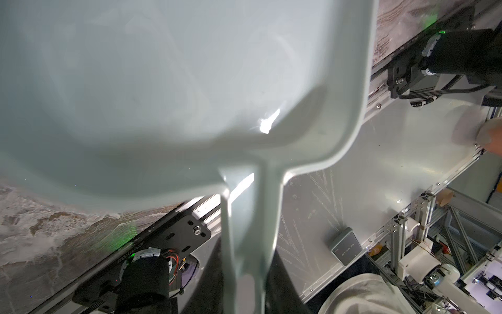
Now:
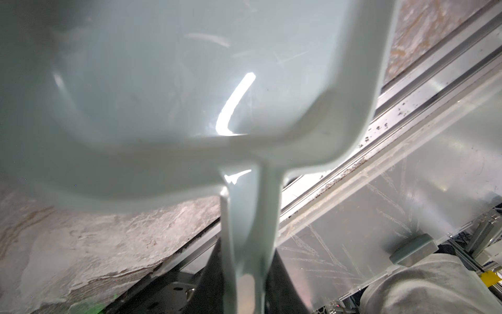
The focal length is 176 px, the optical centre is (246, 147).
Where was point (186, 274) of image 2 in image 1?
[196, 216]
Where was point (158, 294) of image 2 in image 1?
[178, 223]
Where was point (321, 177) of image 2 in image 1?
hidden
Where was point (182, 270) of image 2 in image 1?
[193, 212]
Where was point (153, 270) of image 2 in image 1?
[178, 206]
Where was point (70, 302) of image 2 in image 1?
[121, 220]
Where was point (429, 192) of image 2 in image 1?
[342, 188]
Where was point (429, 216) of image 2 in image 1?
[348, 212]
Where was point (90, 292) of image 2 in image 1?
[136, 214]
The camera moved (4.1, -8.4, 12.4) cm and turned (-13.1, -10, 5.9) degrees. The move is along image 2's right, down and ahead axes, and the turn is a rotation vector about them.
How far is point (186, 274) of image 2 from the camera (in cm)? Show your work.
In image 1: (196, 216)
Lens distortion: small, but non-square pixels can throw off triangulation
Depth ≈ 18.3 cm
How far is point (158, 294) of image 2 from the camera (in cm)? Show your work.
In image 1: (178, 223)
Lens distortion: small, but non-square pixels can throw off triangulation
Depth ≈ 17.1 cm
